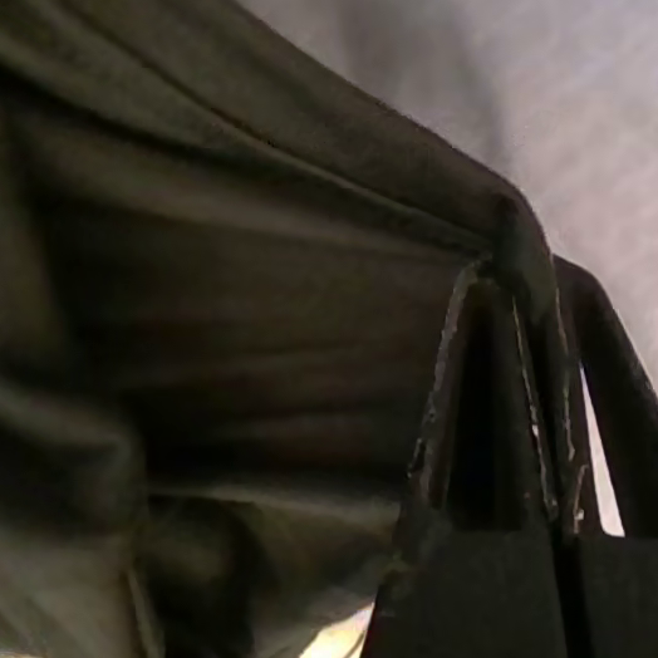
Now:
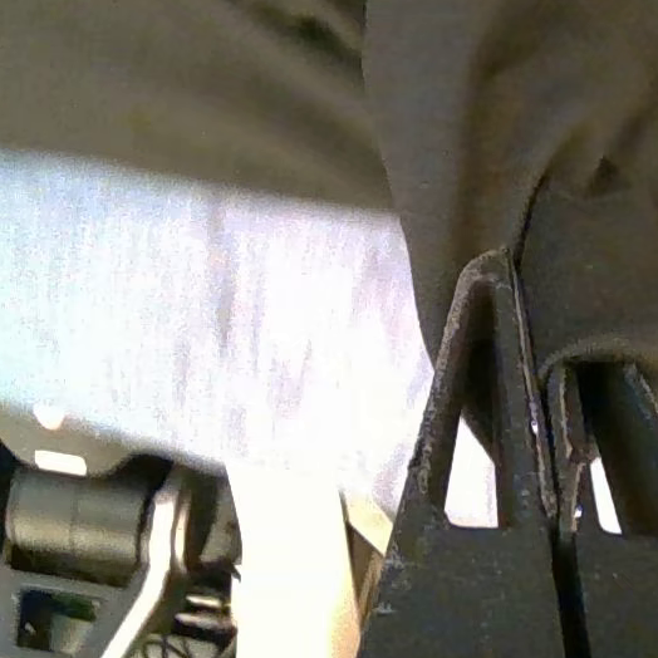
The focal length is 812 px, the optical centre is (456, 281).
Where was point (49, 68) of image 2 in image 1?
out of view
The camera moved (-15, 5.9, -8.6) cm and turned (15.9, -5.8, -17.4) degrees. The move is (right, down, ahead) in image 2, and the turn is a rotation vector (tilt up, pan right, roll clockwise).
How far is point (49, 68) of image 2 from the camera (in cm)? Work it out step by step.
Match in image 1: out of view, so can't triangulate
Estimated depth ≈ 22.5 cm
